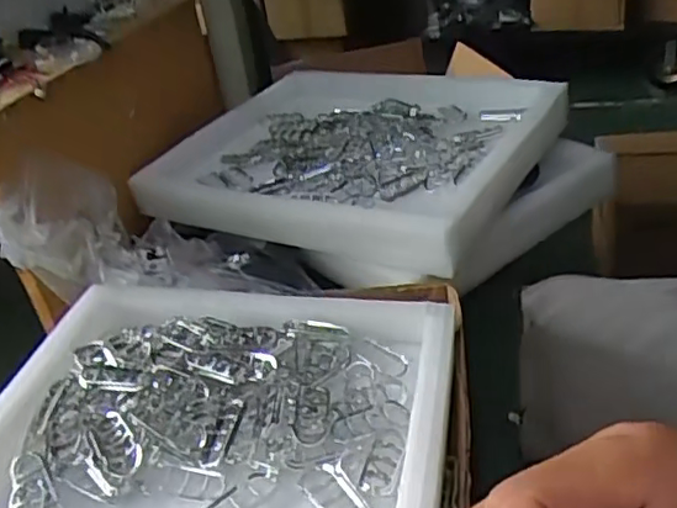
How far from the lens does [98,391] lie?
0.461 meters

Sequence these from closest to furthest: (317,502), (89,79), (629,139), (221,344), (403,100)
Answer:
(317,502), (221,344), (89,79), (403,100), (629,139)

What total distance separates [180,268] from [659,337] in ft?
2.332

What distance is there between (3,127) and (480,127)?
42.0 cm

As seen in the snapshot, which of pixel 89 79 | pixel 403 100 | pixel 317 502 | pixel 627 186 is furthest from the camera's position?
pixel 627 186

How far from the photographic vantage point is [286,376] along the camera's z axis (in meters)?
0.467

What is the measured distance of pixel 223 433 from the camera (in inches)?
17.07

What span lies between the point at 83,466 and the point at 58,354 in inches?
4.38

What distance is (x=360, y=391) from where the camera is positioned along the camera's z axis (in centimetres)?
45.7

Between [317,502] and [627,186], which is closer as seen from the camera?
[317,502]

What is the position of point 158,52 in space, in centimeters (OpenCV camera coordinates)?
(-17.6, -19.8, 70.4)

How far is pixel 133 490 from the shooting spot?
41.0cm

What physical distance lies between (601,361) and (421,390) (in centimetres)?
64.2

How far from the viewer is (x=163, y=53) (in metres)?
0.714

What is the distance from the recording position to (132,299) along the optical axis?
1.798 feet

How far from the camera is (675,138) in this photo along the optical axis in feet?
5.502

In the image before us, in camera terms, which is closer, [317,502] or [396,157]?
[317,502]

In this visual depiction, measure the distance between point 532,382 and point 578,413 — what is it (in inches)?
3.03

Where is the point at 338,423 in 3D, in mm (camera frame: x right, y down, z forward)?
(0, 103, 432)

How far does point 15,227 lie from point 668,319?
0.869 m

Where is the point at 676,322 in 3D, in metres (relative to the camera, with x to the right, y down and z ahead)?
(0.491, 0.099, 1.004)

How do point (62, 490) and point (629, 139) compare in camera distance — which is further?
point (629, 139)

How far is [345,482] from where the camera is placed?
0.397 m
